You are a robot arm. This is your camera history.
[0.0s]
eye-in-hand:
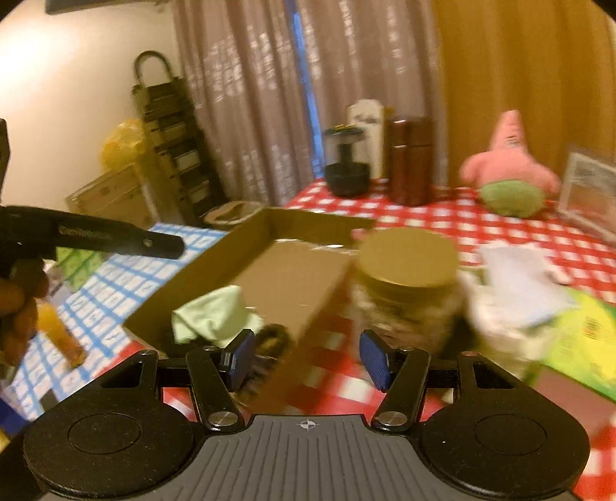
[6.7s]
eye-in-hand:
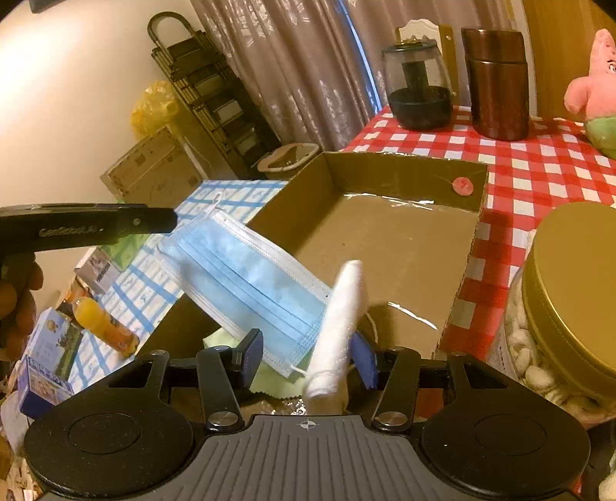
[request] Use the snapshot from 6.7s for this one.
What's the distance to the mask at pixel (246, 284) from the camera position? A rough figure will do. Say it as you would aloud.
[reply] two hundred forty-five millimetres
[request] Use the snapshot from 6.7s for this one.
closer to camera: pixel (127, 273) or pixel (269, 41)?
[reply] pixel (127, 273)
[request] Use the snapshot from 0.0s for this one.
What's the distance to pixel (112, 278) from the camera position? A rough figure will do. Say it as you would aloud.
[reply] one thousand thirty-three millimetres
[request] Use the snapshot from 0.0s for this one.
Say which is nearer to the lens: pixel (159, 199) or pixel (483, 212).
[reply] pixel (483, 212)
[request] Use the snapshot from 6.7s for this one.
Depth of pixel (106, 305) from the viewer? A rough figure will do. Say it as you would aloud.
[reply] nine hundred fifty millimetres
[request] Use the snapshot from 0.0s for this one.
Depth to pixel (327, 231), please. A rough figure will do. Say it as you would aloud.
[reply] four hundred sixty-nine millimetres
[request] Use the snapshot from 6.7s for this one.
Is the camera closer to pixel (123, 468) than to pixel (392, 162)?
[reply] yes
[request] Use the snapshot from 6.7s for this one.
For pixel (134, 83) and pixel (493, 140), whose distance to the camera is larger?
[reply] pixel (134, 83)
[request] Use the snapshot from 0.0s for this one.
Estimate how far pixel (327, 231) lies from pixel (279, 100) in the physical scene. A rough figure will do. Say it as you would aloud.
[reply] one thousand four hundred eighteen millimetres
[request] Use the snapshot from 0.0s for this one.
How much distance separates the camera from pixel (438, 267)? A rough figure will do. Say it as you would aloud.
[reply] two hundred millimetres
